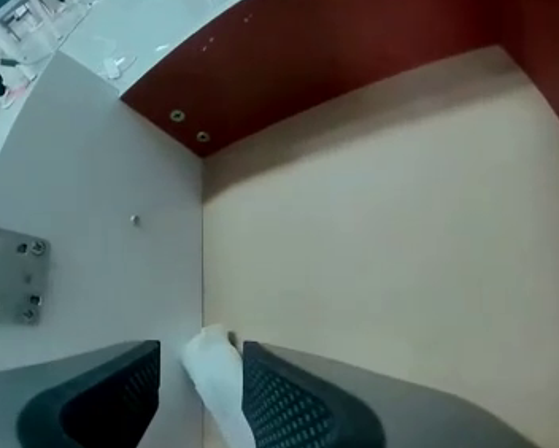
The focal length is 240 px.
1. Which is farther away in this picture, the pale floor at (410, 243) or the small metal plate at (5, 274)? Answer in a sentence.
The pale floor, it's more distant.
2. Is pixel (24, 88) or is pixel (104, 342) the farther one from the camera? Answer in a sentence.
I think pixel (24, 88).
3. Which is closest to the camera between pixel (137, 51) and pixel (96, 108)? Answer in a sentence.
Pixel (96, 108) is in front.
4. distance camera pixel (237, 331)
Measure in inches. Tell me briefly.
Around 6 inches.
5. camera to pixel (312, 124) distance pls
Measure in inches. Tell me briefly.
Somewhere near 7 inches.
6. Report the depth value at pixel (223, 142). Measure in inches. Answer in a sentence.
It's 8 inches away.
